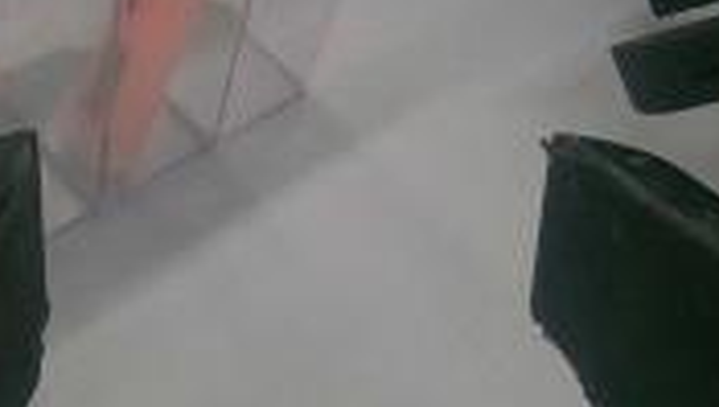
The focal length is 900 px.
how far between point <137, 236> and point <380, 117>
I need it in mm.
91 mm
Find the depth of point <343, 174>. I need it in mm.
265 mm
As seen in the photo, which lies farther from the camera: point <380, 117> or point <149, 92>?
point <380, 117>
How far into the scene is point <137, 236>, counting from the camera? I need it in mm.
231 mm
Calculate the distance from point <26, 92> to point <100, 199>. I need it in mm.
56 mm
